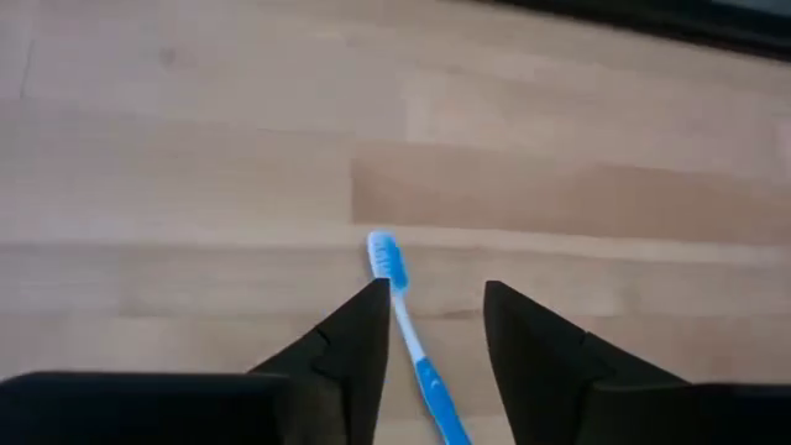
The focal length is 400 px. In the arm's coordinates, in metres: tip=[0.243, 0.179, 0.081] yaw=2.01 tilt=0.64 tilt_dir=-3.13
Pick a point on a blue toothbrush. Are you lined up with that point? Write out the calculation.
Blue toothbrush: at (408, 326)
Going straight down, the gripper lands at: (367, 306)
Error right in the picture ≈ 0.020 m
Error up in the picture ≈ -0.009 m
Picture right, in the arm's axes = (cos(yaw), sin(yaw)) = (cos(2.01), sin(2.01)) = (-0.425, 0.905)
Picture up, in the arm's axes = (-sin(yaw), cos(yaw)) = (-0.905, -0.425)
Move = error right · picture right + error up · picture up = 0.020 · (-0.425, 0.905) + (-0.009) · (-0.905, -0.425) = (0.000, 0.022) m
New position = tip + move = (0.243, 0.179) + (0.000, 0.022) = (0.243, 0.201) m
Length of the move = √(0.000² + 0.022²) = 0.022 m
Lined up (within 0.02 m)? 0.022 ≥ 0.02, so no
